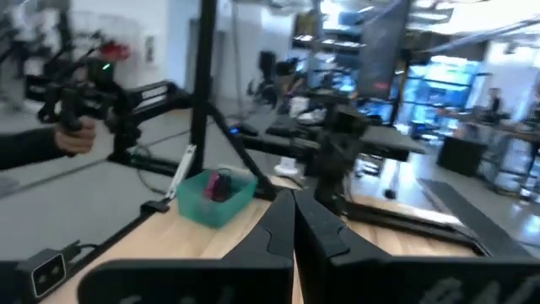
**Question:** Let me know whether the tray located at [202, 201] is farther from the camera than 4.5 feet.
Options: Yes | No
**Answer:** No

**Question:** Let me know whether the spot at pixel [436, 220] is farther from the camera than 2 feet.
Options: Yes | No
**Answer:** Yes

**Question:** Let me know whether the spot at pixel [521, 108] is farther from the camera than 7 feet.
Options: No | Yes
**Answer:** Yes

